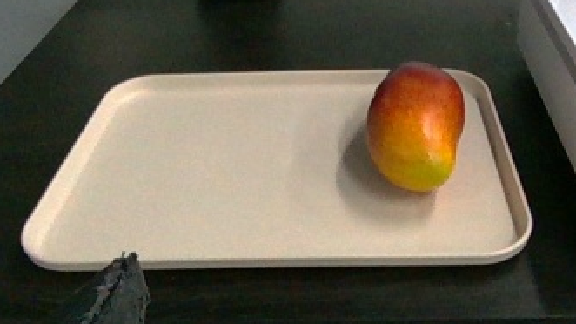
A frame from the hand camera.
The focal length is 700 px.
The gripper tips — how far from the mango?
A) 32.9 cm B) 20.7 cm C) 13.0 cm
A

